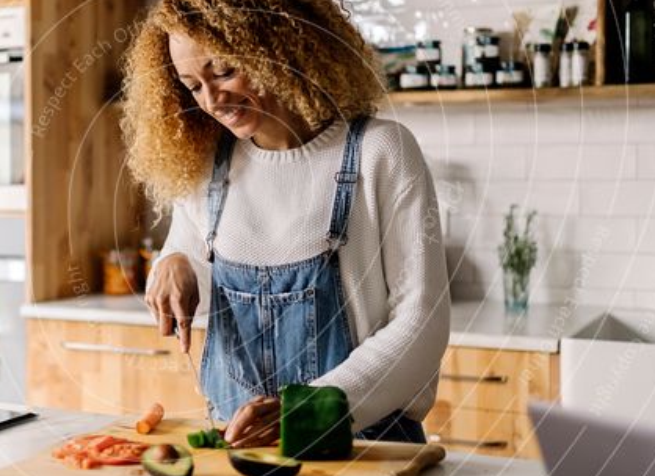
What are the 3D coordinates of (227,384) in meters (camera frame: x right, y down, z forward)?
(-0.16, 0.24, 1.84)

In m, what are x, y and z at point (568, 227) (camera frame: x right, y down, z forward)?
(0.66, -0.03, 3.21)

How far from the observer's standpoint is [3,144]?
334 centimetres

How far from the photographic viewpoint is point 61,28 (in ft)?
11.0

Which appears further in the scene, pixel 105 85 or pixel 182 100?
pixel 105 85

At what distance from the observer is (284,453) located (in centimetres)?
130

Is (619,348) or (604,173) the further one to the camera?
(604,173)

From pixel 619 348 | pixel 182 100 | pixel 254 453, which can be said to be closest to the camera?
pixel 254 453

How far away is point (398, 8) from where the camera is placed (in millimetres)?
3320

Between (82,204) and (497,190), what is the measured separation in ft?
4.13

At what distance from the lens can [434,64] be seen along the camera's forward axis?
10.5 feet

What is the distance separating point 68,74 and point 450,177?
1.19m

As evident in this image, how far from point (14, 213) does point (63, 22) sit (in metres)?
0.60

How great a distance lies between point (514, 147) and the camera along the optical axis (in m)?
3.26

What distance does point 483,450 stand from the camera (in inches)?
107

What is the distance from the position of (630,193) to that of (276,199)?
5.34ft

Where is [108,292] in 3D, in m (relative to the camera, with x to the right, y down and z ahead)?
(-0.67, 0.17, 3.43)

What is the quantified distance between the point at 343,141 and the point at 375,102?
10.8 inches

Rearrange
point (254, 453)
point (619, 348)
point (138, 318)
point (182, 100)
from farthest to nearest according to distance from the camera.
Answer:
point (138, 318), point (619, 348), point (182, 100), point (254, 453)

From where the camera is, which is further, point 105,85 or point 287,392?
point 105,85

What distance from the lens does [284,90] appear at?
174cm

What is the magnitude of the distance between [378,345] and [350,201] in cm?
27

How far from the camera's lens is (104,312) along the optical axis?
3.12 m
